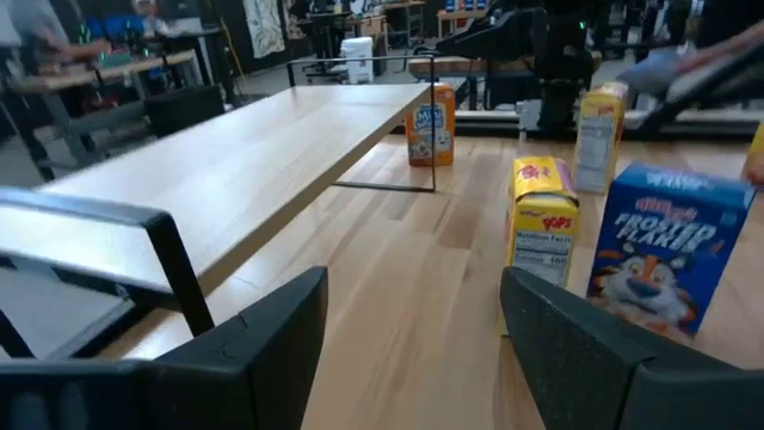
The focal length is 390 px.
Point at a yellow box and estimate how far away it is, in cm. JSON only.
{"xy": [543, 227], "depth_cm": 25.0}
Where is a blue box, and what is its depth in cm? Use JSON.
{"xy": [663, 244], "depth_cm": 25.4}
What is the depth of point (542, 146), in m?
0.66
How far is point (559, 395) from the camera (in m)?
0.08
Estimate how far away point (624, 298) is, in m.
0.28
